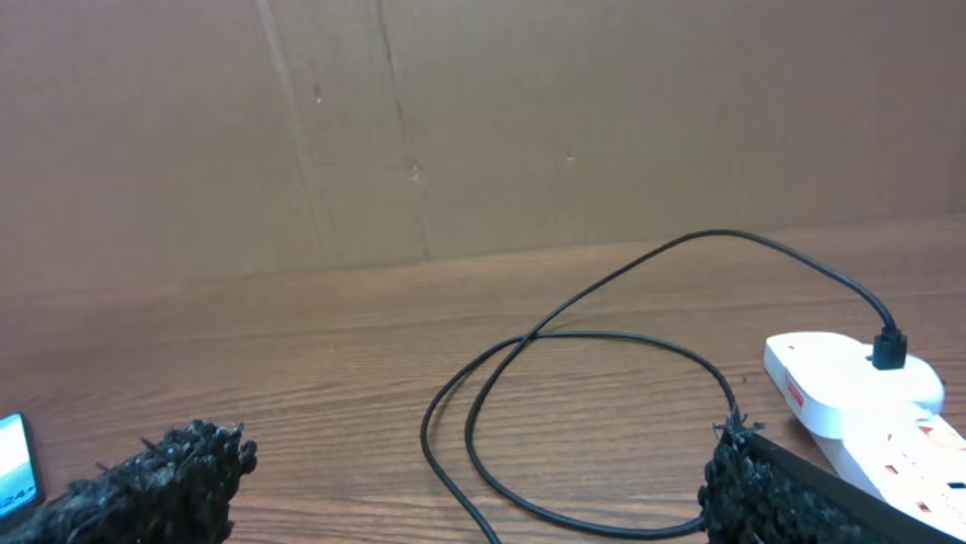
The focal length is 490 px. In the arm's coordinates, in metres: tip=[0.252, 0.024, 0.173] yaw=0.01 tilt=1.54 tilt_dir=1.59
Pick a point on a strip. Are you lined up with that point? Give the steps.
Strip: at (846, 384)
Spot straight below the gripper: below the image
Error right in the image ≈ 0.186 m
Error up in the image ≈ 0.148 m
Image right, in the arm's axes = (cos(yaw), sin(yaw)) = (cos(0.01), sin(0.01)) = (1.000, 0.010)
Image up, in the arm's axes = (-sin(yaw), cos(yaw)) = (-0.010, 1.000)
Move = error right × image right + error up × image up = 0.186 × (1.000, 0.010) + 0.148 × (-0.010, 1.000) = (0.185, 0.150) m
New position = tip + move = (0.252, 0.024) + (0.185, 0.150) = (0.437, 0.174) m
Distance to move = √(0.185² + 0.150²) = 0.238 m
Lined up (within 0.02 m)? 0.238 ≥ 0.02, so no
